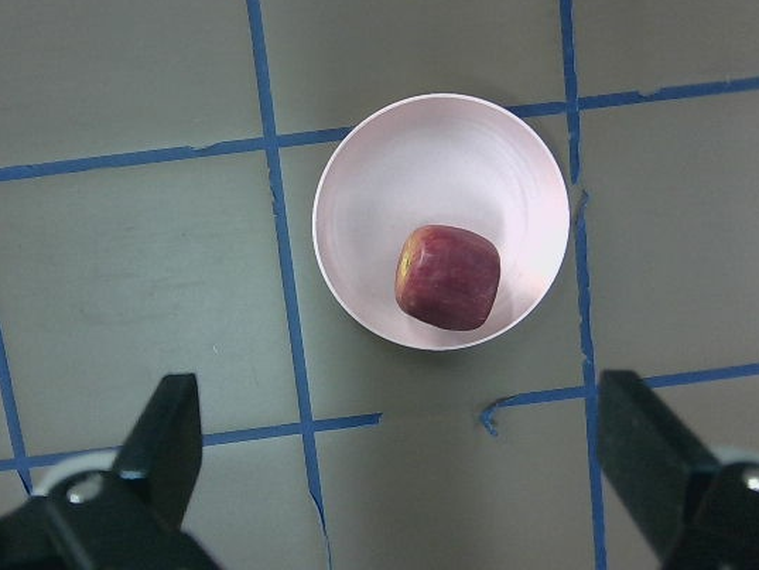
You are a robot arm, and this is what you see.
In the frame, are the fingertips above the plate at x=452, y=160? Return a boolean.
False
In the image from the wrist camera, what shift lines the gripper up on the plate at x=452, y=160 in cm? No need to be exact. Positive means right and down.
(6, -2)
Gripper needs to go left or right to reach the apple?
right
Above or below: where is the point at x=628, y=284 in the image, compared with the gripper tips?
Above
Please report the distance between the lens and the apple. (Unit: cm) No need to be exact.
45
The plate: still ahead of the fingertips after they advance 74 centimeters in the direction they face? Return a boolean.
False
